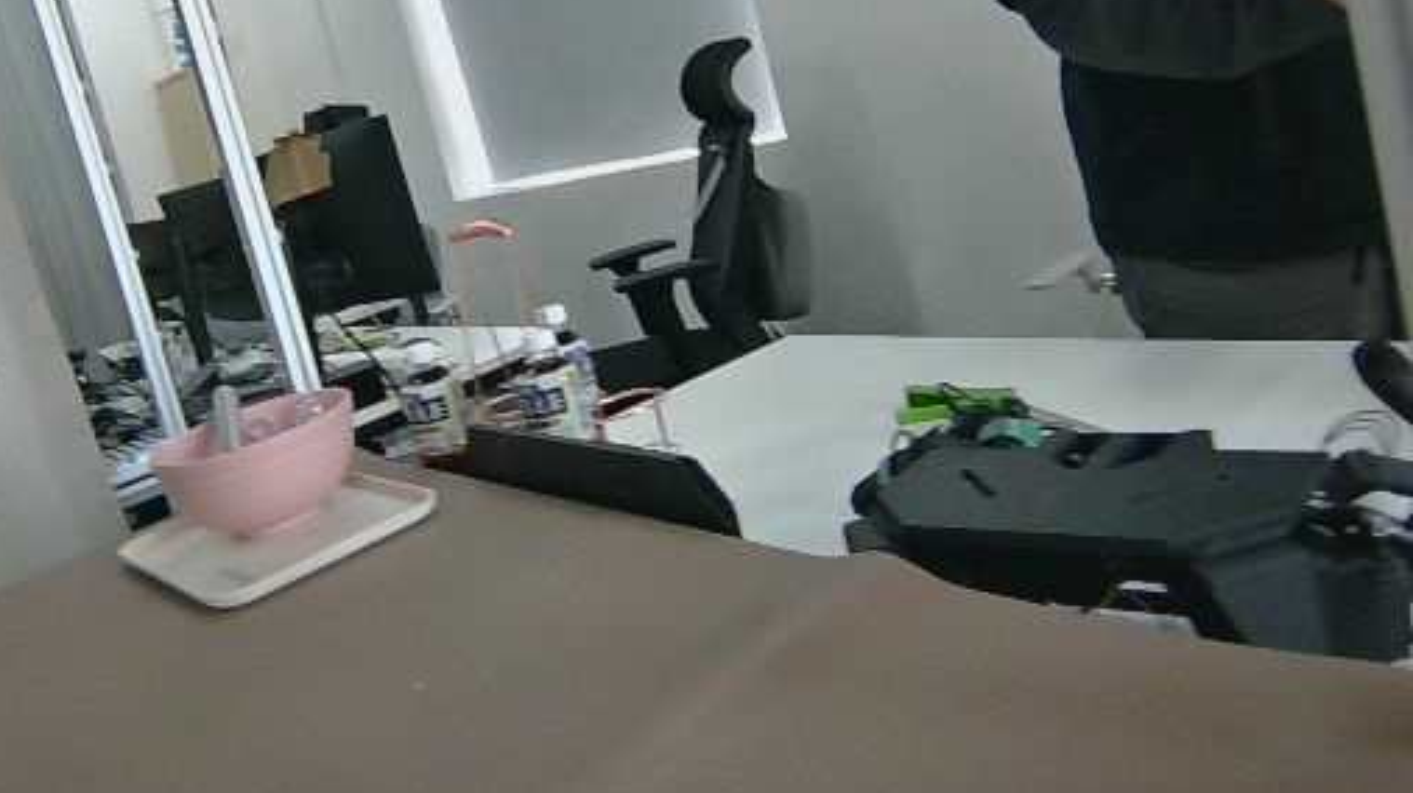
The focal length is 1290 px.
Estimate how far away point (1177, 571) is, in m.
0.665
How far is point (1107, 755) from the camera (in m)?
0.536
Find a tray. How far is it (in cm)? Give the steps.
Location: (219, 568)
Edges: (155, 575), (431, 505)
Apparent size = √((431 - 155)² + (575 - 505)²) = 285 px
Actual size ≈ 26.8 cm
Depth = focal length · actual size / apparent size = 1290 · 26.8 / 285 = 121.3 cm
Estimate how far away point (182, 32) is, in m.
1.413
